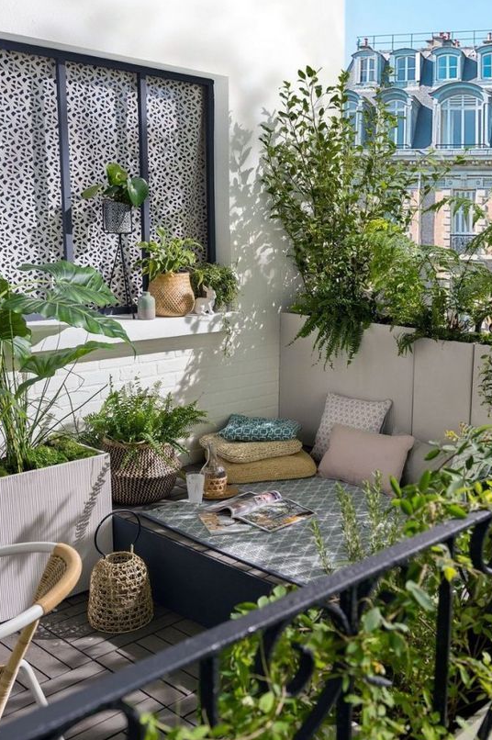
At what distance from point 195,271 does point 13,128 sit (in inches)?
50.7

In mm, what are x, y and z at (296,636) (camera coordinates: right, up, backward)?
(73, -391, -1239)

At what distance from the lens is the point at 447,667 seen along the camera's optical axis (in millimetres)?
1329

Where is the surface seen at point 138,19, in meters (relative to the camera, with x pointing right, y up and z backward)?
(-0.57, 1.86, -4.49)

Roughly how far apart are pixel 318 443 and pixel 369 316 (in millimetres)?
817

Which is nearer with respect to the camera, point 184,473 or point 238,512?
point 238,512

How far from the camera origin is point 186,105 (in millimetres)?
5059

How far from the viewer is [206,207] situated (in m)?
5.26

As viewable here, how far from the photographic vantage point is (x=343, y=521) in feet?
11.0

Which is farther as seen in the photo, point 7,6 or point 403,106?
point 403,106

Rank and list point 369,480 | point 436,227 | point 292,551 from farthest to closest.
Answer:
point 436,227 > point 369,480 > point 292,551

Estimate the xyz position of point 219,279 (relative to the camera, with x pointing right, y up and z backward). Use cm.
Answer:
(-16, 54, -504)

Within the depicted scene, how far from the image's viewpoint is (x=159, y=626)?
12.3 ft

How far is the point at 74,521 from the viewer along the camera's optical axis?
3.96m

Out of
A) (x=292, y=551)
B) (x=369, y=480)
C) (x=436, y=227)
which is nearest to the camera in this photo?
(x=292, y=551)

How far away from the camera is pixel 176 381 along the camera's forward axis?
502cm

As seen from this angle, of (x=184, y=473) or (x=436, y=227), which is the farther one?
(x=436, y=227)

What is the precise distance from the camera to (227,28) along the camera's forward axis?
4931 millimetres

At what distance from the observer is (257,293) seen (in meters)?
5.37

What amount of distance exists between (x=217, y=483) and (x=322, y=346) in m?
1.22

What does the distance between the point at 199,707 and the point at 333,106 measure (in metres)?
4.66

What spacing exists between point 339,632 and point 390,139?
4.49 metres

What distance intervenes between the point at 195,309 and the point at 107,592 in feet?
6.37
